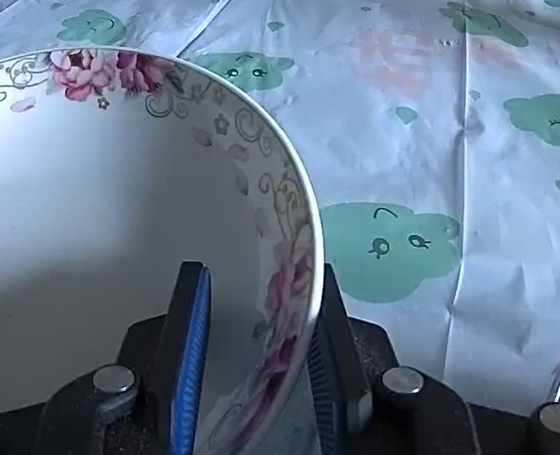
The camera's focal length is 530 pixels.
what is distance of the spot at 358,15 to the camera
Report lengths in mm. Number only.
327
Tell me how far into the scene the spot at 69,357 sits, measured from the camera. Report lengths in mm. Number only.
148
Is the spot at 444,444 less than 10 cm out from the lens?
Yes.
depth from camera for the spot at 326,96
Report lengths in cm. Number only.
26.3
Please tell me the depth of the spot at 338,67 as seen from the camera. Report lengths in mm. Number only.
283
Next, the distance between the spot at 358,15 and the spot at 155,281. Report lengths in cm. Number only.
24.7
